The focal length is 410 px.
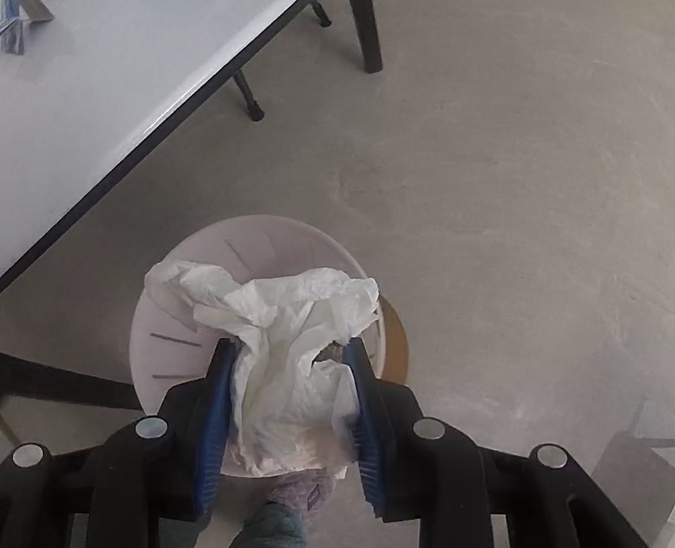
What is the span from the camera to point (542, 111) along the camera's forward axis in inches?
39.18

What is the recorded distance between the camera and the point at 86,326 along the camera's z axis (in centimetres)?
95.6

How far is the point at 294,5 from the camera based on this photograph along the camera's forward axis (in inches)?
7.91

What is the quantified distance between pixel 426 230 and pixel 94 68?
2.702 ft

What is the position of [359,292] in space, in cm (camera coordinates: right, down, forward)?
(0.7, 0.6, 12.6)

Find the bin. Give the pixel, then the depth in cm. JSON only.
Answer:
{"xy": [169, 335], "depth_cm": 43.7}

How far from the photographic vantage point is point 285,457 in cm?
10.1

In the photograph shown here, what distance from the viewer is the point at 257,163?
1032 millimetres

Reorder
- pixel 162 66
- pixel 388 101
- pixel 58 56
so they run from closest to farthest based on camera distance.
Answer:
pixel 162 66
pixel 58 56
pixel 388 101

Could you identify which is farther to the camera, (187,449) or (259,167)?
(259,167)

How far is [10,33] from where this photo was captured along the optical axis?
0.668ft

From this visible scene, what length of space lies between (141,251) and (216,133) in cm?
38.9

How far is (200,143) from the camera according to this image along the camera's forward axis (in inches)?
42.15

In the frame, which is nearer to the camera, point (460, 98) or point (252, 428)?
point (252, 428)

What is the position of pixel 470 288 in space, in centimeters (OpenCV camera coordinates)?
(29.8, 3.5, 89.7)

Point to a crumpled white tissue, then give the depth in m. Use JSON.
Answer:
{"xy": [283, 335], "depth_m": 0.109}

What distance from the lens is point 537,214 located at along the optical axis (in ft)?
3.03

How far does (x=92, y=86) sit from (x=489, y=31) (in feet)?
4.19

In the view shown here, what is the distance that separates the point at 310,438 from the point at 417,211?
35.32 inches
